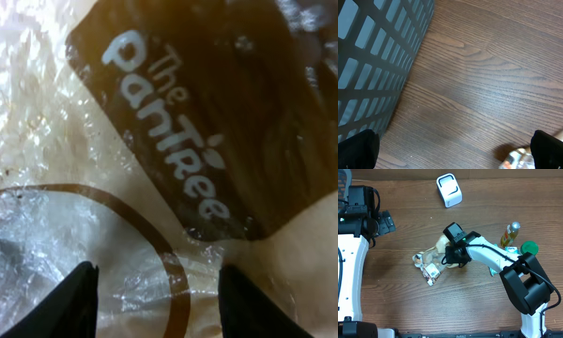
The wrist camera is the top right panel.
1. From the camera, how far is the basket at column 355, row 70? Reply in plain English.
Roughly 13.2 centimeters.
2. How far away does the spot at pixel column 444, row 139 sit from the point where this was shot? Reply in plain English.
Looks like 32.1 centimeters.
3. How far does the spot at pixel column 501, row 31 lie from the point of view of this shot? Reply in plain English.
The camera is 33.6 centimeters from the spot at pixel column 501, row 31.
